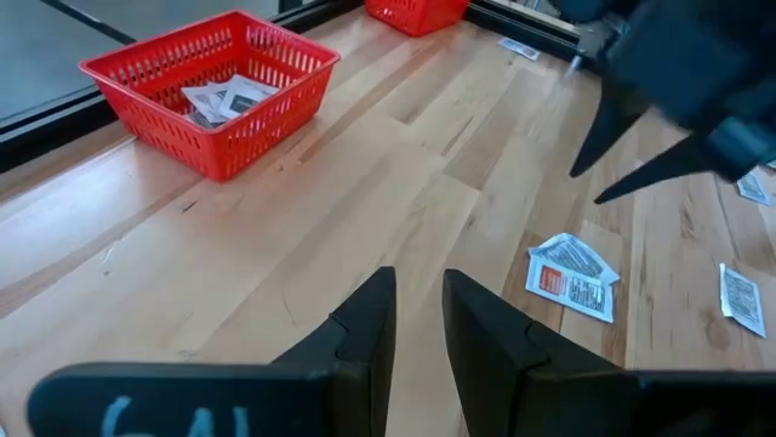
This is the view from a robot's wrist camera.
The vertical direction in the picture that takes the white packet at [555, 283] to the red bin at [233, 44] is up.
The white packet, as compared with the red bin at [233, 44], is found further to the right in the image.
